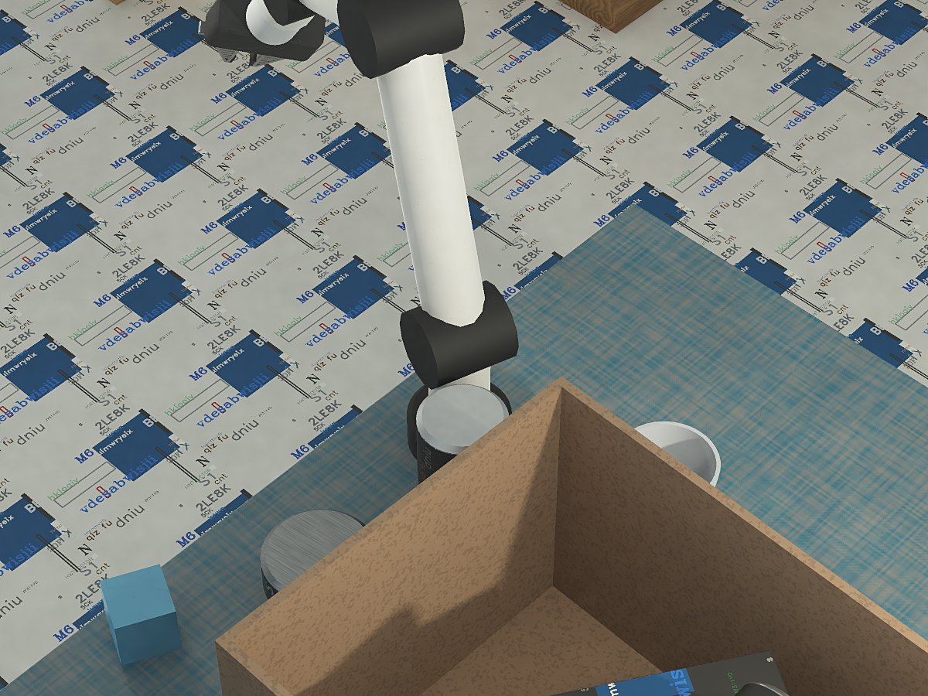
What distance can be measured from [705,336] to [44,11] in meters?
1.543

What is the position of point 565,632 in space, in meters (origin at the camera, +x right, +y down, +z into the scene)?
(0.073, 0.203, 1.619)

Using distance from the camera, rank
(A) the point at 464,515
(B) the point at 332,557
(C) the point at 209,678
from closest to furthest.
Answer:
(B) the point at 332,557
(A) the point at 464,515
(C) the point at 209,678

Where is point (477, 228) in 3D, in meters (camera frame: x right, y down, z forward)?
(0.017, -0.147, 2.796)

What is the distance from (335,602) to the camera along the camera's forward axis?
1421 millimetres

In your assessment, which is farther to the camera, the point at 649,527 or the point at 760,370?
the point at 760,370

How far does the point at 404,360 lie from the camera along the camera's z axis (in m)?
2.647

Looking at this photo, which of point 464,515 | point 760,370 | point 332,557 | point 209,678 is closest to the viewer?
point 332,557

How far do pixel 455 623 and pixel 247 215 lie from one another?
1.325 metres

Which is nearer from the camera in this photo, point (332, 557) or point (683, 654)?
point (332, 557)

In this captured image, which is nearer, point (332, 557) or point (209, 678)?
point (332, 557)

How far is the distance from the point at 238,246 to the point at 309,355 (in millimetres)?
205

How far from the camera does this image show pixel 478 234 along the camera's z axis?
2789 millimetres

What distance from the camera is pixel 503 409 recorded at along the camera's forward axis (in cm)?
160.5

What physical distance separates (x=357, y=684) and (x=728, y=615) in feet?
0.817

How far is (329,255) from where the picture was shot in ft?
9.071

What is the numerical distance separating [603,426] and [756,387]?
0.337 m

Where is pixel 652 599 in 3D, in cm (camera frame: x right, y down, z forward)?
(12.9, 17.2, 155.2)

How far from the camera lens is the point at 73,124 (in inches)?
115.29

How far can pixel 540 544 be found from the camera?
1595mm

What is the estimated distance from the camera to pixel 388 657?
59.70 inches

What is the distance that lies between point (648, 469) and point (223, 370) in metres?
1.241

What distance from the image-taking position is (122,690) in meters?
1.590
